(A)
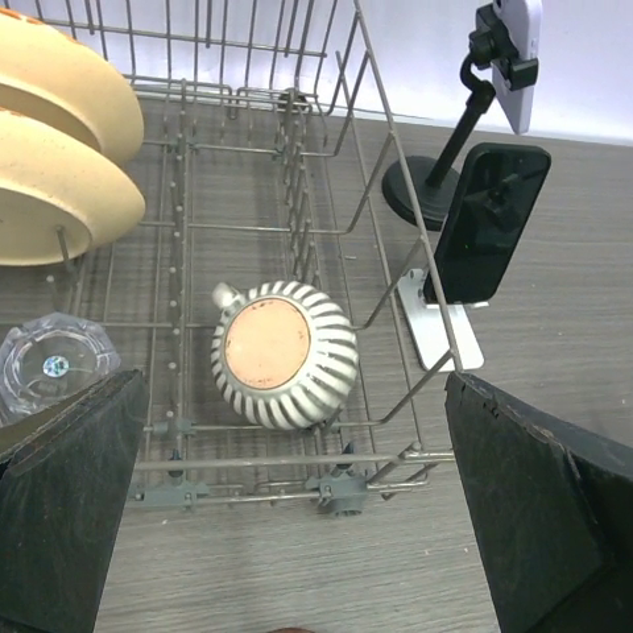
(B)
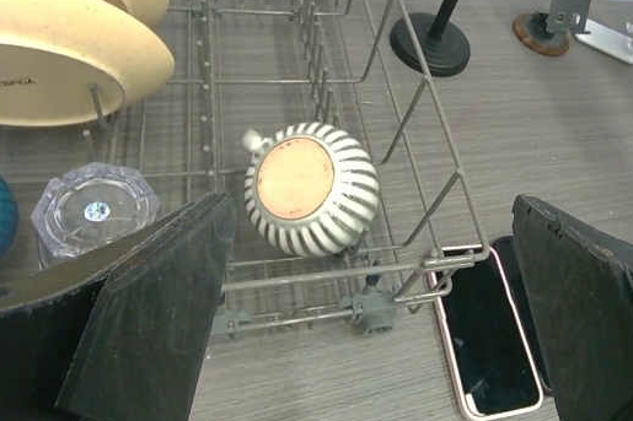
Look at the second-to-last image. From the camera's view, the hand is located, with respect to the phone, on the left.
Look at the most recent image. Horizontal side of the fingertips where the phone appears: right
